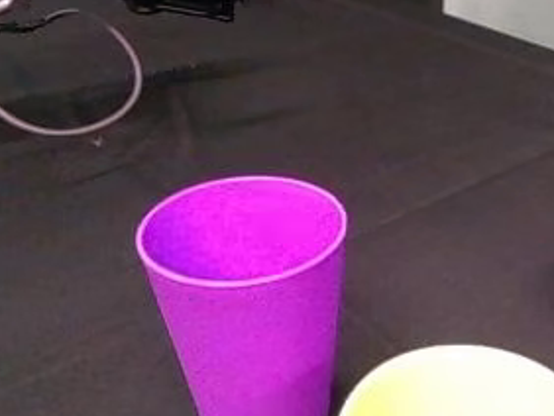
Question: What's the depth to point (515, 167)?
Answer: 43.7 cm

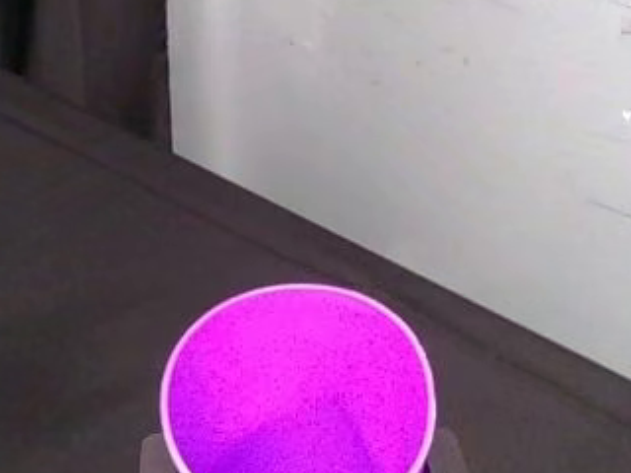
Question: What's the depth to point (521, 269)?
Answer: 79.1 cm

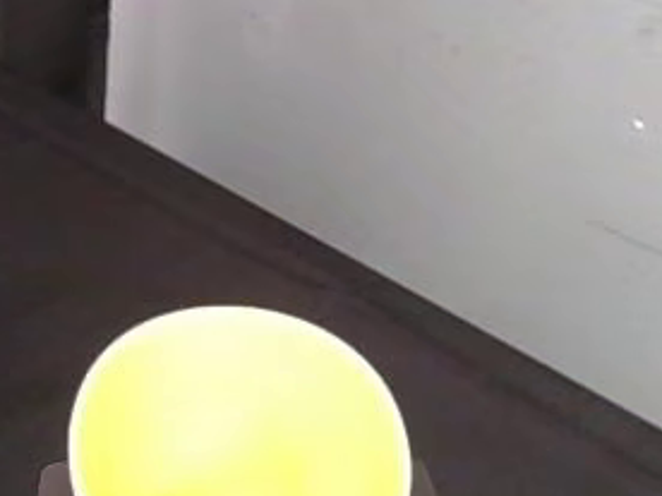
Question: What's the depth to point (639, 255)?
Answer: 75.8 cm

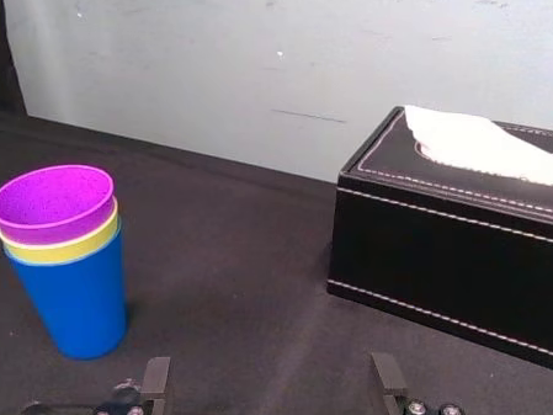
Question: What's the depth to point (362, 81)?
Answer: 67.3 cm

